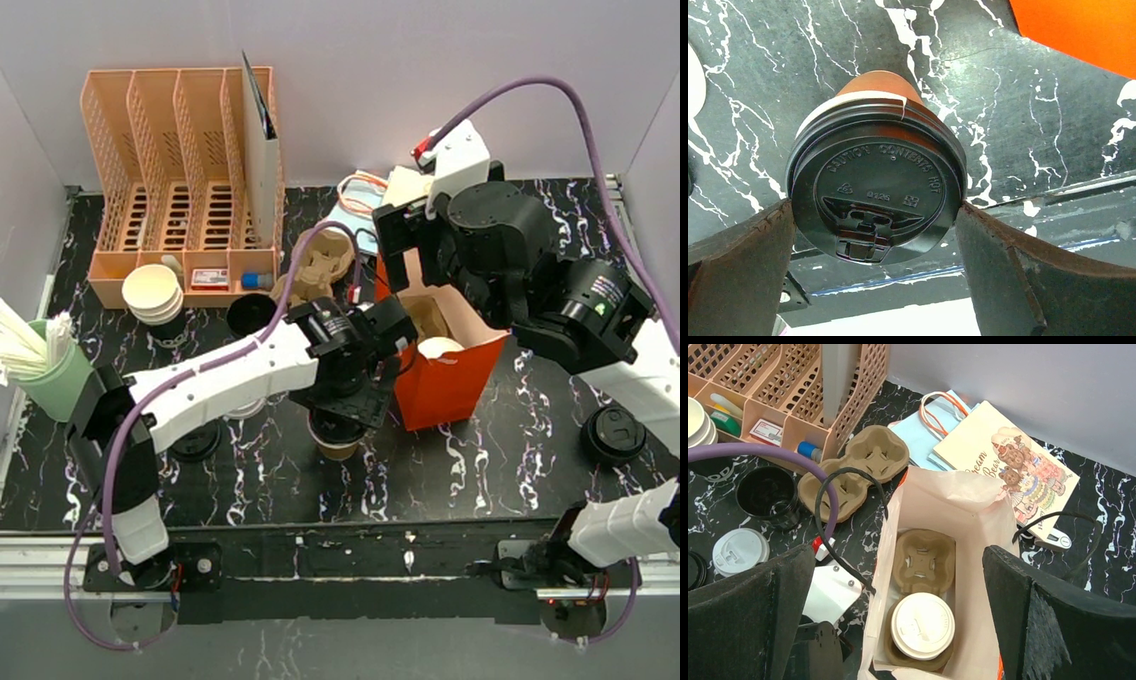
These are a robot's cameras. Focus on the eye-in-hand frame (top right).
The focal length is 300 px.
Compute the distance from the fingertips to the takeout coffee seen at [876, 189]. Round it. 0.02 m.
